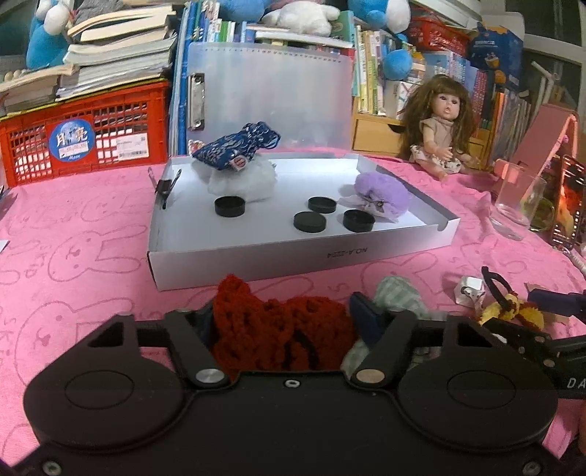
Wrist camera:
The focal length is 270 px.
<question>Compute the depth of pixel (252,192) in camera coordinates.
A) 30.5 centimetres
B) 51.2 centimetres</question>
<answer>A</answer>
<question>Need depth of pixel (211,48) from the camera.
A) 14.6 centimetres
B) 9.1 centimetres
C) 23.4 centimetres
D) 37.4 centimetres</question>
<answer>D</answer>
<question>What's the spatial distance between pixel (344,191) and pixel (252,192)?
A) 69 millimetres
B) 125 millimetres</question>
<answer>B</answer>
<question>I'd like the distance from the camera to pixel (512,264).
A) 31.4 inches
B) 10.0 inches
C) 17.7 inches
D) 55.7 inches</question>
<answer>B</answer>
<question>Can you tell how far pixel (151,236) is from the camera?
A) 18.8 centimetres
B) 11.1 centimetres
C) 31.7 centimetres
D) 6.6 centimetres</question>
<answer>A</answer>
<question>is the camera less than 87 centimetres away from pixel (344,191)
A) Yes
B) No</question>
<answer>A</answer>
